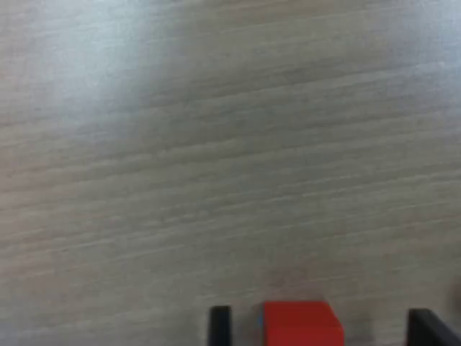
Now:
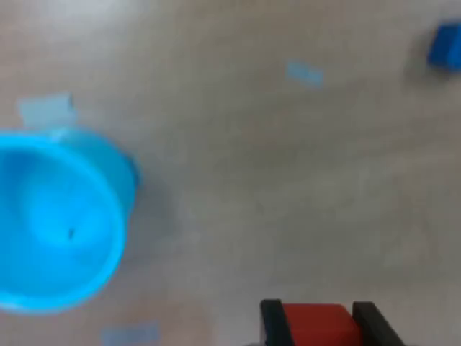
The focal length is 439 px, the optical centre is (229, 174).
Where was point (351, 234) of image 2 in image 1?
out of view
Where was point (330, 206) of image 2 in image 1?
out of view
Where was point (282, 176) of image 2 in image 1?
out of view
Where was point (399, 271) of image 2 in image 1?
out of view
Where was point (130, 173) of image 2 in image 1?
out of view
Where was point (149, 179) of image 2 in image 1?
out of view
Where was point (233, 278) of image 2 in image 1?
out of view
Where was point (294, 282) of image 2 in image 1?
out of view
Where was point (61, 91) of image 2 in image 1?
out of view
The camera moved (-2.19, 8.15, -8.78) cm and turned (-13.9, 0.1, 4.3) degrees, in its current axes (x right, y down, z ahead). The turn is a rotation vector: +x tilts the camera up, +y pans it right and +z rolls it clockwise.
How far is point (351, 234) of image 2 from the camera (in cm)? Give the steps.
In image 1: out of view, so can't triangulate
Depth by eye ~ 30.7 cm
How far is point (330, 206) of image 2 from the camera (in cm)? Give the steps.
In image 1: out of view, so can't triangulate
Depth by eye ~ 30.0 cm
